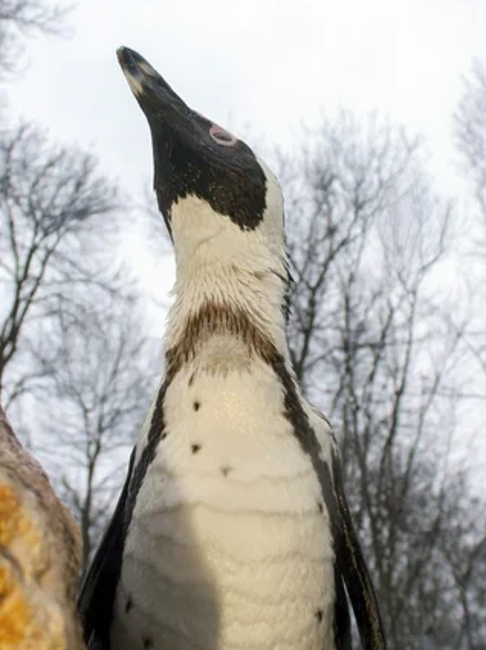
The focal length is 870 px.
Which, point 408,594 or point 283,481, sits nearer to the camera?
point 283,481

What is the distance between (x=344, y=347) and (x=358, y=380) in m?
0.67

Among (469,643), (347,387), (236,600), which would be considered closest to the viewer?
(236,600)

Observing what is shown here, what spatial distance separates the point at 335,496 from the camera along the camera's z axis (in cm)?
134

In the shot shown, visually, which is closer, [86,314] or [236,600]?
[236,600]

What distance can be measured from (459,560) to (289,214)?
38.0 feet

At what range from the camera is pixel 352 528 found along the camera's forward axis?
1396 mm

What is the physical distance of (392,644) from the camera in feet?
41.5

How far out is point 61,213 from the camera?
10936mm

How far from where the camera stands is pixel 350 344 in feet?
42.5

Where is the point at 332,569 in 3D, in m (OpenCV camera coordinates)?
(0.13, 0.35, 1.25)

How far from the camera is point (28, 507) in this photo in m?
0.67

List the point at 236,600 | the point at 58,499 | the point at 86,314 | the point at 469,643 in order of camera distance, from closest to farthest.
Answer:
1. the point at 58,499
2. the point at 236,600
3. the point at 86,314
4. the point at 469,643

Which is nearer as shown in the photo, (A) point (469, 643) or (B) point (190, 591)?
(B) point (190, 591)

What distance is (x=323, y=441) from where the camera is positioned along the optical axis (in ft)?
4.43

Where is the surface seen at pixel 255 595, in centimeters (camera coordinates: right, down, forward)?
(2, 35, 112)

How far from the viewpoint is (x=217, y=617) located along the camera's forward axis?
1120 mm

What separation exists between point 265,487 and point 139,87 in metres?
0.73

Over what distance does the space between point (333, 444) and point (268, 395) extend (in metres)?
0.20

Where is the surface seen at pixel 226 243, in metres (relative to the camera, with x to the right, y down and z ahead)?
(-0.03, -0.13, 1.45)

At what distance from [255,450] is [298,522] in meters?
0.11

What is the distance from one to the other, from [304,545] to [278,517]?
6 centimetres

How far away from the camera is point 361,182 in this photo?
13.8m
